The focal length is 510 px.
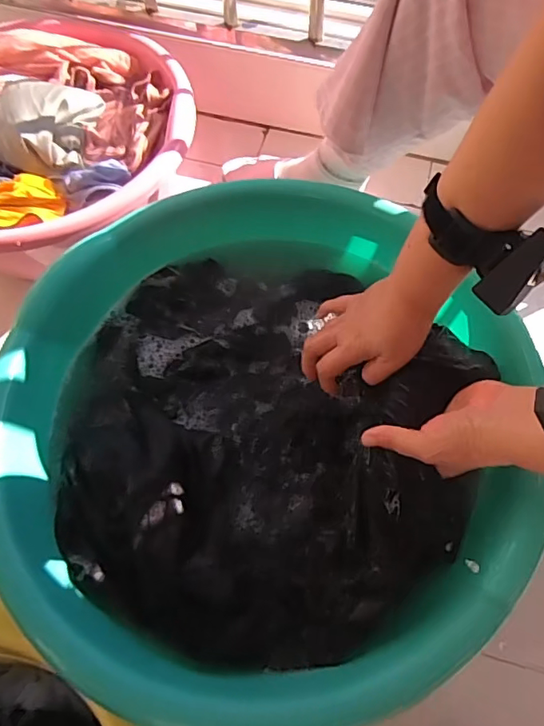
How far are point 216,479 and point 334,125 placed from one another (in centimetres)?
39.0

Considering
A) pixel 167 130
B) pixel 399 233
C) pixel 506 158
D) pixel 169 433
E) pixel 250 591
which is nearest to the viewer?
pixel 506 158

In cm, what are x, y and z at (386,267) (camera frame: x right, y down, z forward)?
(14.4, -12.0, 62.9)

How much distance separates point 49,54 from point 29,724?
79.2cm

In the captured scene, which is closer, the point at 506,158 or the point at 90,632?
the point at 506,158

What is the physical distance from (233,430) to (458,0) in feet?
1.438

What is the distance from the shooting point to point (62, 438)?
0.559m

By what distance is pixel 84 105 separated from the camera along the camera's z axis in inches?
26.88

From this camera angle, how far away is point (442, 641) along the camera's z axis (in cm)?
40.3

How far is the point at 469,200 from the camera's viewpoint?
349 mm

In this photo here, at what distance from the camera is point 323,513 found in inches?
20.01

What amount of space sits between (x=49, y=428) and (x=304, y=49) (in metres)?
0.621

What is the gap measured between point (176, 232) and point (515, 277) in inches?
15.16

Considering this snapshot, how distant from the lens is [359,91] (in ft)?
1.643

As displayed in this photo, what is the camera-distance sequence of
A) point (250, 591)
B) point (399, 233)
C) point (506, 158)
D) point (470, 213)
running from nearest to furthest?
point (506, 158) < point (470, 213) < point (250, 591) < point (399, 233)

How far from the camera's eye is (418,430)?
0.405 metres

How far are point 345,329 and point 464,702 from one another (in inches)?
15.73

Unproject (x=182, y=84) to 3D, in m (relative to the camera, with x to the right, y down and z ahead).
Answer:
(-0.129, -0.403, 0.721)

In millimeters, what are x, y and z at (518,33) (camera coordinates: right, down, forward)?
(197, -262, 379)

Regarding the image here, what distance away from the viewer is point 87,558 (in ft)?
1.560

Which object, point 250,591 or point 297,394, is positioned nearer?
point 250,591

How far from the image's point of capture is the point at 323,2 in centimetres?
77.4

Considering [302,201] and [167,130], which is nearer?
[302,201]
